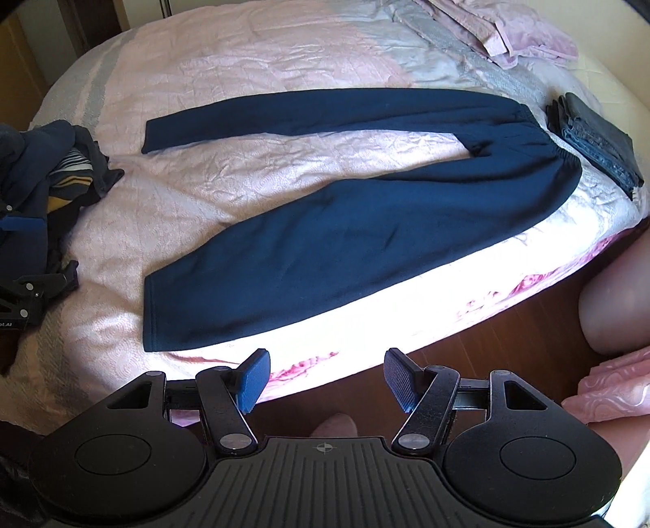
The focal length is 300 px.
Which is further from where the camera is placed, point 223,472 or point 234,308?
point 234,308

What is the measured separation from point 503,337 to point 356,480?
1.076 meters

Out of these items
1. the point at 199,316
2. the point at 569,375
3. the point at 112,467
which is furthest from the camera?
the point at 569,375

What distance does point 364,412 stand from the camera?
82.7 centimetres

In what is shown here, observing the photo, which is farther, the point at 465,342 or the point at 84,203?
the point at 465,342

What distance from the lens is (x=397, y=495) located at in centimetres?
4.2

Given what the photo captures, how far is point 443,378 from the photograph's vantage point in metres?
0.085

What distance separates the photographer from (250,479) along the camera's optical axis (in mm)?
46

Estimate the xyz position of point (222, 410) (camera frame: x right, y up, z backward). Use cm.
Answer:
(-2.7, -3.2, -6.8)

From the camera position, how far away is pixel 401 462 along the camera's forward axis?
5.1 cm

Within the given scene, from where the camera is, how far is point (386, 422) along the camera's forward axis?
2.666 ft

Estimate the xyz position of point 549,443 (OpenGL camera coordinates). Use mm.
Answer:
(49, -36, -47)

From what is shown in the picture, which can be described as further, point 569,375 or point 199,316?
point 569,375

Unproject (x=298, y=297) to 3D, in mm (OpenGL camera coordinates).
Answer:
(-33, -16, -332)

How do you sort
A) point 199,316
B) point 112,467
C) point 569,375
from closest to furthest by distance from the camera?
1. point 112,467
2. point 199,316
3. point 569,375

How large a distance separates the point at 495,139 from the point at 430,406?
614mm

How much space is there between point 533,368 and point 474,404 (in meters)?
1.082

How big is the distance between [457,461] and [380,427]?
33.87 inches

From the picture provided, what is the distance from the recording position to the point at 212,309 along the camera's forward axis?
31.4cm

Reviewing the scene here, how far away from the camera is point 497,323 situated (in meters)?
0.942

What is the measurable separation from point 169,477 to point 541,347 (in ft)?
3.968

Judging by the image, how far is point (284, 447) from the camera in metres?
0.056

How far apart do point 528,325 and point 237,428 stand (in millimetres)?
1173
